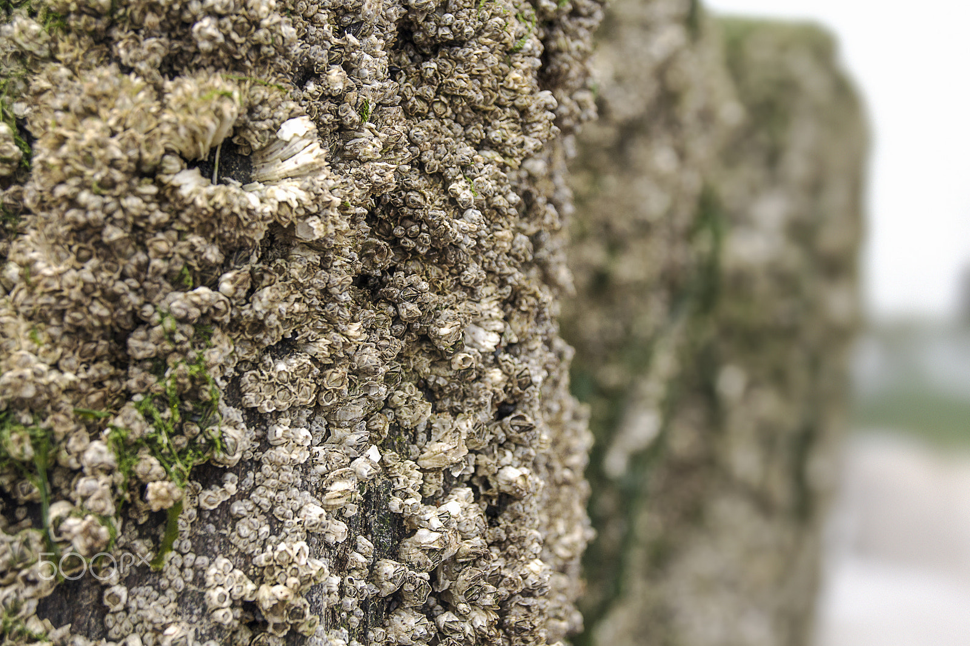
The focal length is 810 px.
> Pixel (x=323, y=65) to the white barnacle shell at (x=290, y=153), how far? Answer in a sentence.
The direct distance between pixel (x=323, y=65) and the white barnacle shell at (x=290, y=153) works out to 23 millimetres.
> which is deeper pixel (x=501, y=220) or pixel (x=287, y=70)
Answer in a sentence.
Given pixel (x=501, y=220) and pixel (x=287, y=70), the farther one from the lens is pixel (x=501, y=220).
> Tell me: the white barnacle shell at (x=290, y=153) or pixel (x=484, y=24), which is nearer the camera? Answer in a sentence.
In this photo, of the white barnacle shell at (x=290, y=153) and pixel (x=484, y=24), the one closer to the camera is the white barnacle shell at (x=290, y=153).
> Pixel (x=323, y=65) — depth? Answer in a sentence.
As far as I can tell, pixel (x=323, y=65) is 187 millimetres from the camera.
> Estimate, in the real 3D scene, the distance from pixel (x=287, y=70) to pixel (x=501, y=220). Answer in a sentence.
The direct distance between pixel (x=287, y=70) and pixel (x=501, y=220) works out to 67 millimetres.
